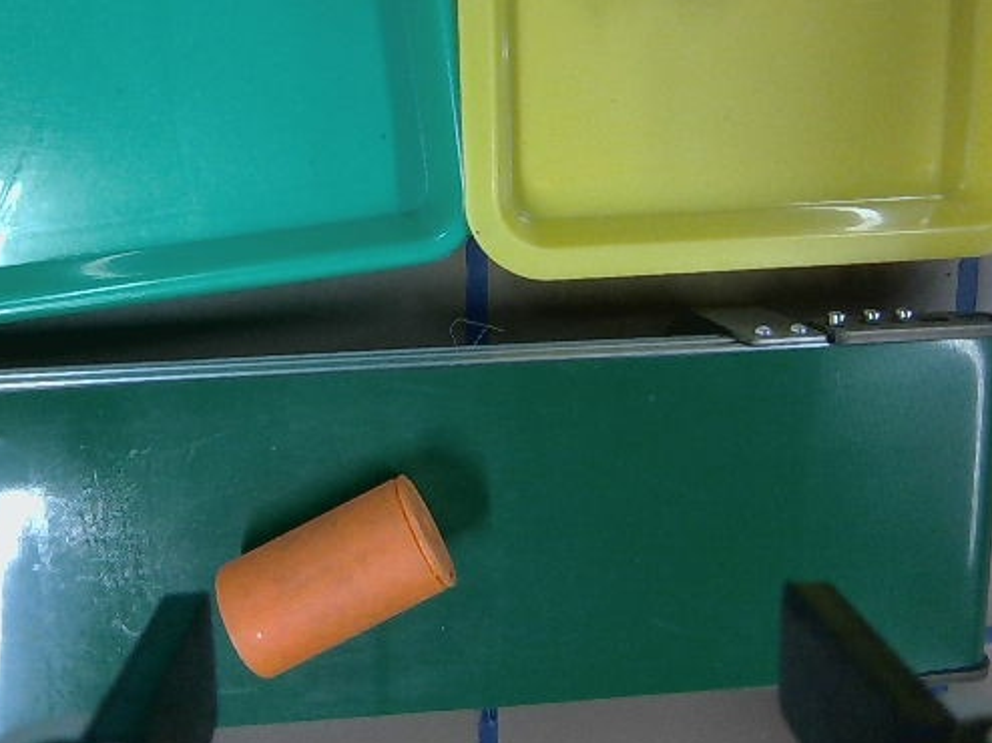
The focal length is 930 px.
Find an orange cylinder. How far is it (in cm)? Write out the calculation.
Position in the image: (370, 559)
Edge pixels: (226, 631), (437, 526)
Size in pixels = √((437 - 226)² + (631 - 526)²) = 236 px
True size ≈ 8.9 cm
Depth = focal length · true size / size in pixels = 930 · 8.9 / 236 = 35.1 cm
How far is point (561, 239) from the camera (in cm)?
40.6
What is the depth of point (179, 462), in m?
0.363
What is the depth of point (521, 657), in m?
0.386
